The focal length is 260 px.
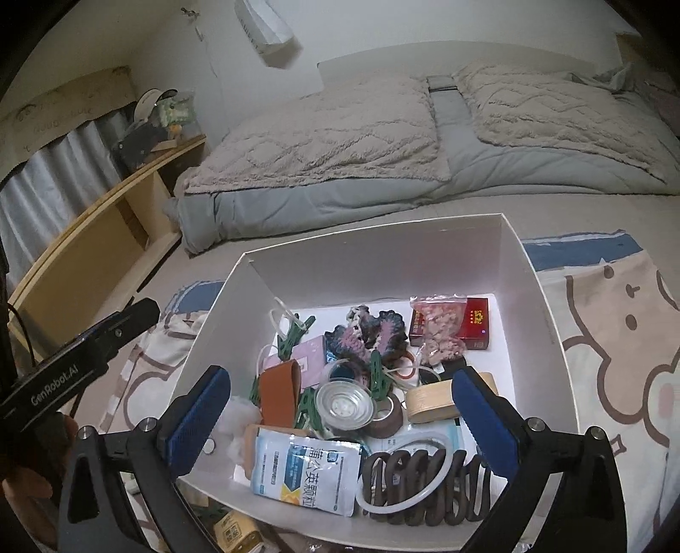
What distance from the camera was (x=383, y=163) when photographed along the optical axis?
20.73 inches

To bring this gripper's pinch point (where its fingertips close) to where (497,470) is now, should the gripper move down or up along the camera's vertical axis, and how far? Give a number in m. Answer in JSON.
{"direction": "down", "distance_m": 0.022}

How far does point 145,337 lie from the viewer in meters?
0.409

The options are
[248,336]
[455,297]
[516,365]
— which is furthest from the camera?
[248,336]

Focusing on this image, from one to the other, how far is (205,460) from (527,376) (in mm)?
320

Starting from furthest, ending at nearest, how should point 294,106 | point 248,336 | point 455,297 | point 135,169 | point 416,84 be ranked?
point 135,169 → point 294,106 → point 416,84 → point 248,336 → point 455,297

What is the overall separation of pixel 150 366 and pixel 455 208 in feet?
2.230

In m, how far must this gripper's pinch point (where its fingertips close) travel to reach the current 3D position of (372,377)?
0.121

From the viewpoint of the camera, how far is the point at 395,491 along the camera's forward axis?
139mm

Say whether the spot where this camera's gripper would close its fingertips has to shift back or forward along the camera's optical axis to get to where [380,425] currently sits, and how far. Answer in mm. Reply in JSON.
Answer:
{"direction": "forward", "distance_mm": 77}

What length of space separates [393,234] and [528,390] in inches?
7.86

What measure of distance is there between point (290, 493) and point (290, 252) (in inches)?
10.01

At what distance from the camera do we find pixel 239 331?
0.294 m

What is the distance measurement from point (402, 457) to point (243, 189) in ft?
2.124

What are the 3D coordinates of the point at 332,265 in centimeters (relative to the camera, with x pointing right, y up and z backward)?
(-1.1, 3.2, -30.7)

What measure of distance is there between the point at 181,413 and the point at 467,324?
0.260 m

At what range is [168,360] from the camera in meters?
0.376

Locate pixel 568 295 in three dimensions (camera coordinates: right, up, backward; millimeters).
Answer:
(285, -4, -240)

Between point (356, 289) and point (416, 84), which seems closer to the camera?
point (356, 289)

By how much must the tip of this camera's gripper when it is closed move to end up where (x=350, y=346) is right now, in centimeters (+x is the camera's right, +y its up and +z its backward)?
(0.7, -1.6, -12.7)

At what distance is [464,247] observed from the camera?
25.4cm

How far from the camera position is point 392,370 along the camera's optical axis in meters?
0.241

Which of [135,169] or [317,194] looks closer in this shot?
[317,194]

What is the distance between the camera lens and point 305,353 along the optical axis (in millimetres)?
299

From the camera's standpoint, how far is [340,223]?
0.581 m

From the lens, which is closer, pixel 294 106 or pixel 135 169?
pixel 294 106

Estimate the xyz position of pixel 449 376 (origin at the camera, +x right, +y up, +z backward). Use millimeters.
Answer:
(102, -80, -227)
